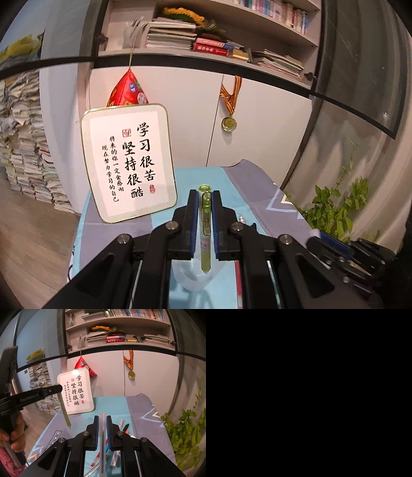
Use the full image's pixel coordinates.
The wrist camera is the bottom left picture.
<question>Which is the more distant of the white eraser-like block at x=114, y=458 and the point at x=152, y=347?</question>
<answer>The point at x=152, y=347</answer>
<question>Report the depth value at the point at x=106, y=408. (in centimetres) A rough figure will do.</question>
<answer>About 43 centimetres</answer>
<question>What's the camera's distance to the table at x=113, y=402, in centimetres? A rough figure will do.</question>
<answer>About 48 centimetres</answer>
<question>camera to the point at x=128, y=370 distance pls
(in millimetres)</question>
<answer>About 583 millimetres</answer>
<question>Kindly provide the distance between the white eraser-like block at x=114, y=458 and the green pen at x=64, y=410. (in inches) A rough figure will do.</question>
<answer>About 8 inches</answer>
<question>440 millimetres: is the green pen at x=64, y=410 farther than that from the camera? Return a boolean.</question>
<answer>False</answer>
